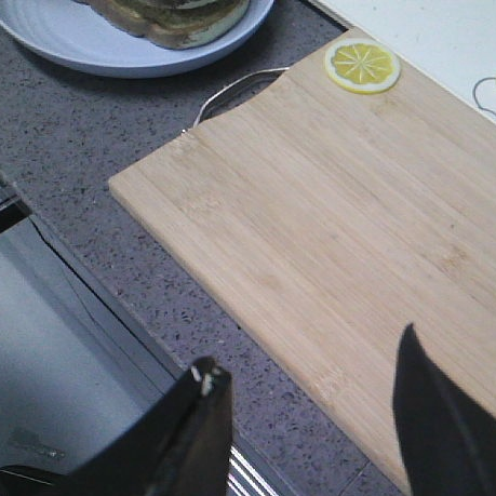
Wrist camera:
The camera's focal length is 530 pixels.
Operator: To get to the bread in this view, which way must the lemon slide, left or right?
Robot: left
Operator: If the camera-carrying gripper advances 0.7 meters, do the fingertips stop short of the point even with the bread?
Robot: no
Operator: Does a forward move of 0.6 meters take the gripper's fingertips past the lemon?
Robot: yes
